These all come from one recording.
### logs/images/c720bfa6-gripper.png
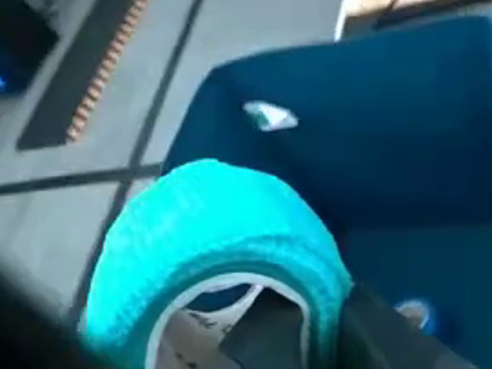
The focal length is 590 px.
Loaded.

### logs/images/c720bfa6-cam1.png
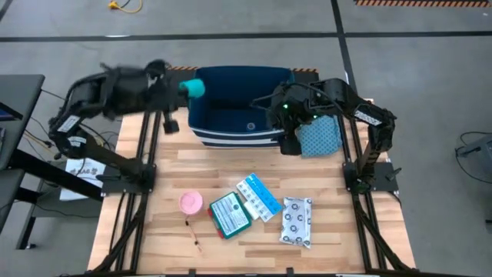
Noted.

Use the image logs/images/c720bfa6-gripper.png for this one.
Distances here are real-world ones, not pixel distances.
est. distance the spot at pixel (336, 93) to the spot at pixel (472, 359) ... 0.273 metres
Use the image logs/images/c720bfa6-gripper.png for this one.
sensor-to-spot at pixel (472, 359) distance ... 0.529 metres
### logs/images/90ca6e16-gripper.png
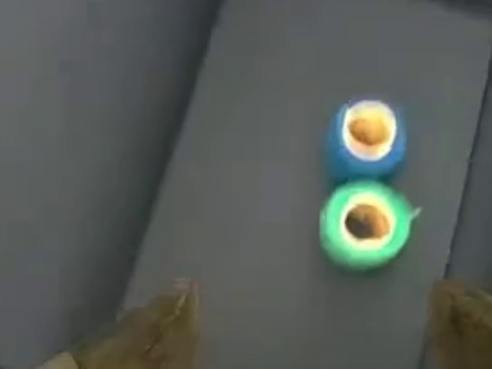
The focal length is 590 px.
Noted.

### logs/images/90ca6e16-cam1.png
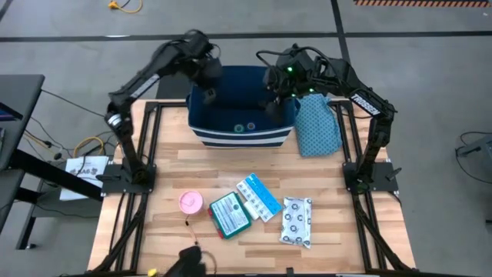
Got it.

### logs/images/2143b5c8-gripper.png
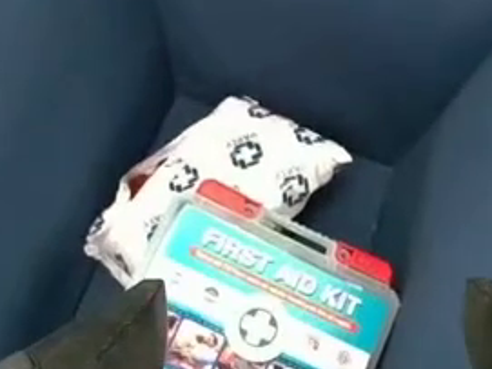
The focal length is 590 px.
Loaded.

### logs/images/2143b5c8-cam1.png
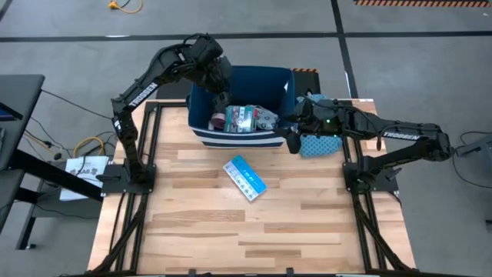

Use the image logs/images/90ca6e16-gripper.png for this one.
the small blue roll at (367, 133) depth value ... 0.355 metres
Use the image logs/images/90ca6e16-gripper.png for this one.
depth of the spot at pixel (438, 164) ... 0.393 metres
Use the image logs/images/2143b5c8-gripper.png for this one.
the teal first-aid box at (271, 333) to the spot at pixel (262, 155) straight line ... 0.133 metres
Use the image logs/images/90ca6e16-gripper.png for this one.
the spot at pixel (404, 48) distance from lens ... 0.412 metres
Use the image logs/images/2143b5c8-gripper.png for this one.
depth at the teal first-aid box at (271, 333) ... 0.318 metres
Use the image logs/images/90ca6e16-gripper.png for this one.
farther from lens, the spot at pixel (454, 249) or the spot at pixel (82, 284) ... The spot at pixel (454, 249)
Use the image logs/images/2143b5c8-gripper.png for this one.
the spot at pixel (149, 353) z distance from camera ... 0.094 metres
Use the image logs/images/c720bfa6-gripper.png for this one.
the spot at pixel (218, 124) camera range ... 0.554 metres
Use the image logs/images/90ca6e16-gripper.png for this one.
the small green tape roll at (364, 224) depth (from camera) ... 0.346 metres
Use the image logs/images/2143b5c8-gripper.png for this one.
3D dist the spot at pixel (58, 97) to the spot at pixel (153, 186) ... 0.102 metres
